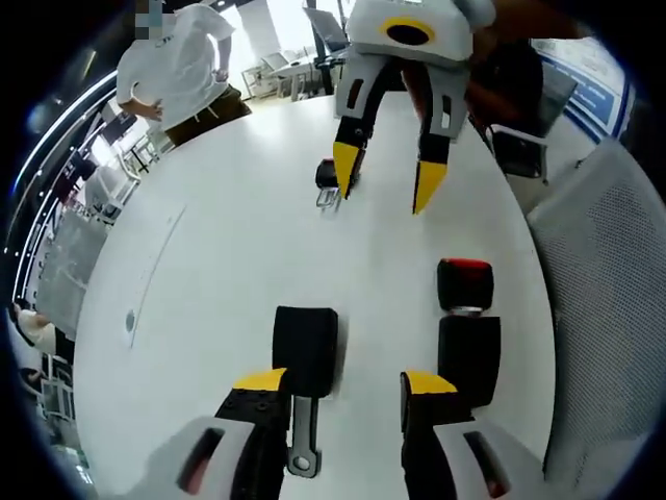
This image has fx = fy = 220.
point (x=375, y=236) depth estimate (m)	0.229
point (x=385, y=244) z distance from camera (m)	0.223
depth to point (x=213, y=264) (m)	0.249
nearer of point (x=299, y=444) and point (x=204, y=182)	point (x=299, y=444)
point (x=339, y=219) z-depth (m)	0.248
Euclidean distance point (x=299, y=444) to point (x=213, y=264) (m)	0.228
